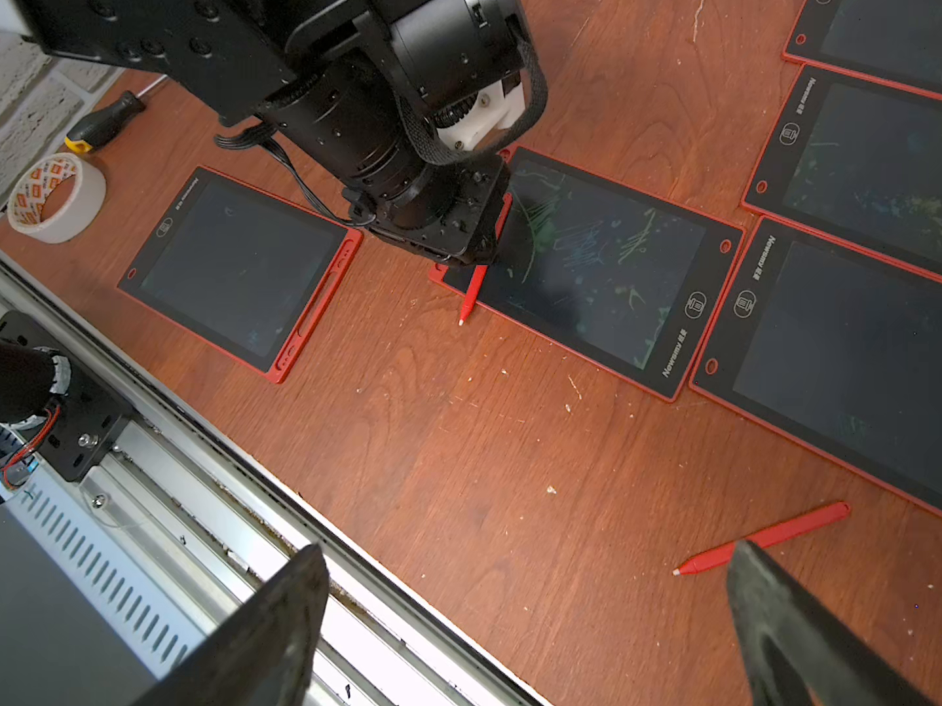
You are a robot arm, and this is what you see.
side offset from the gripper to the red stylus at (785,531) - right by 16 centimetres
the dark writing tablet at (610,269) approach depth from the gripper tips - 27 centimetres
the dark writing tablet at (610,269) side-to-side offset from the fingertips - right by 6 centimetres
the red stylus at (785,531) depth value - 28 centimetres
